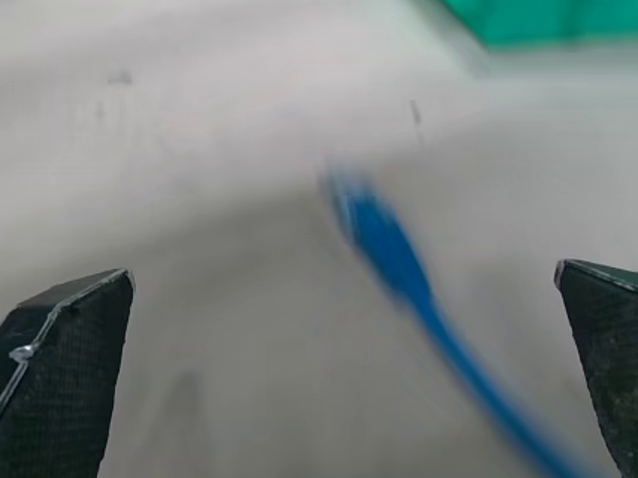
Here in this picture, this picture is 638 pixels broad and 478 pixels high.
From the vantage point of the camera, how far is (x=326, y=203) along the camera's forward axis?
0.15 meters

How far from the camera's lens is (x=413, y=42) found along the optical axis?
8.70 inches

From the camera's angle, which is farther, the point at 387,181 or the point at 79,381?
the point at 387,181

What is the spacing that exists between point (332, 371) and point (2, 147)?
0.372 ft

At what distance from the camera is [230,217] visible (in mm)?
148

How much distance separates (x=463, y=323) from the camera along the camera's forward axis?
12.7 centimetres

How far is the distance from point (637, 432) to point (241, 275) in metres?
0.08

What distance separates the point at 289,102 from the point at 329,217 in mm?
54

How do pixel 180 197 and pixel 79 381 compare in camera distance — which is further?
pixel 180 197

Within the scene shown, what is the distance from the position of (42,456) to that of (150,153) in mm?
110

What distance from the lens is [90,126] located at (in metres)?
0.17

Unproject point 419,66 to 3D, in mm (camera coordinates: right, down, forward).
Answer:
(35, -61, 209)

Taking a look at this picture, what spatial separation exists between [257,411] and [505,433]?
4.6cm

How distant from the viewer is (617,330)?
0.09 metres

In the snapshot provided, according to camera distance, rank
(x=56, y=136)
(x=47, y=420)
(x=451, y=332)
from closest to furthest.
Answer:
(x=47, y=420)
(x=451, y=332)
(x=56, y=136)

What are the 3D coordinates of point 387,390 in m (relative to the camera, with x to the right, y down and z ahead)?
(0.013, 0.029, 0.116)

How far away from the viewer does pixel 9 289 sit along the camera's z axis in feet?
0.42

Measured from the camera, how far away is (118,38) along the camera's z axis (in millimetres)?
207

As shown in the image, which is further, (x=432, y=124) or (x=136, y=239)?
(x=432, y=124)

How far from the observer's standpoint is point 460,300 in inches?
5.18

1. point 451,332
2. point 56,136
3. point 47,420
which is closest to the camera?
point 47,420

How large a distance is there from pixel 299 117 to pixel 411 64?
2.11 inches

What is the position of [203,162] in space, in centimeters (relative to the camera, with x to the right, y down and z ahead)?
(-3.2, -2.1, 16.3)
